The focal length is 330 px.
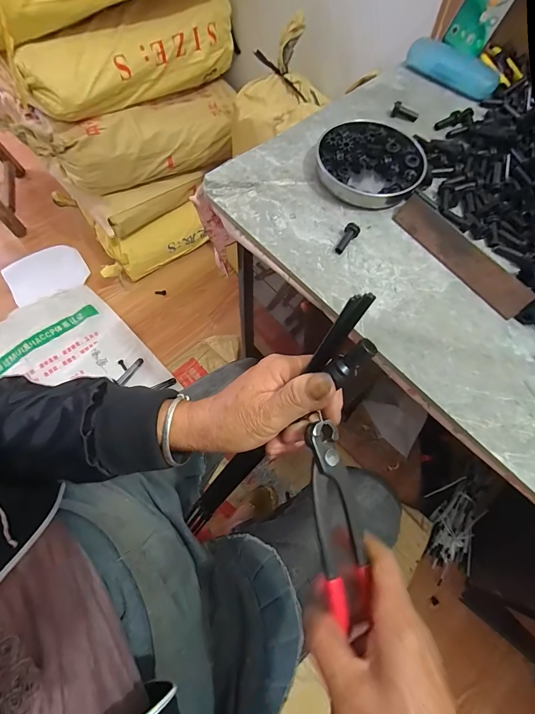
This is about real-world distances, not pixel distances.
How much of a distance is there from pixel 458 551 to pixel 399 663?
0.969m

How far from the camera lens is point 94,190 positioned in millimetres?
1029

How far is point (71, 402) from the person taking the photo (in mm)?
261

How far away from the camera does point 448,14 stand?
2.174 feet

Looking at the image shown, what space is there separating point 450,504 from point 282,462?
52.3 cm

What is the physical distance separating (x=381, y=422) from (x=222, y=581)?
0.818 metres

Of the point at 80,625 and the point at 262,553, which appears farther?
the point at 262,553

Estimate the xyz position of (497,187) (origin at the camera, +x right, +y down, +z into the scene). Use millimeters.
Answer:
(314, -232, 458)

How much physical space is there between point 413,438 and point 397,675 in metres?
0.966

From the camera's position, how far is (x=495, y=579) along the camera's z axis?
79.7cm

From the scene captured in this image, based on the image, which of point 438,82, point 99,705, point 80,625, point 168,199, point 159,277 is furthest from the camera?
point 159,277

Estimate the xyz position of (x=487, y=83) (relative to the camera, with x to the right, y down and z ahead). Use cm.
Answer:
(36.0, -44.6, 54.7)

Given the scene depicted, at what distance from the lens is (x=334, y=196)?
17.41 inches

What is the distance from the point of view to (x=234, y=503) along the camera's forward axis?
0.983m

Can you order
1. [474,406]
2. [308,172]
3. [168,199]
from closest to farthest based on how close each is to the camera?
[474,406] < [308,172] < [168,199]

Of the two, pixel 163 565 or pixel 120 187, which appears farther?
pixel 120 187

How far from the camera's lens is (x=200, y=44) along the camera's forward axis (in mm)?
981

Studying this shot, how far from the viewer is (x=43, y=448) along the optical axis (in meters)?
0.254

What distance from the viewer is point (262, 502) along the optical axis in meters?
0.837

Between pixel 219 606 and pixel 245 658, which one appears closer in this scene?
pixel 245 658

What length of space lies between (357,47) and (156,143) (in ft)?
3.547

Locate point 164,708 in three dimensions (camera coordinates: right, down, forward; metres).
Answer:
(-0.060, 0.206, 0.197)

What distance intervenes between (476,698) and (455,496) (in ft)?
1.712
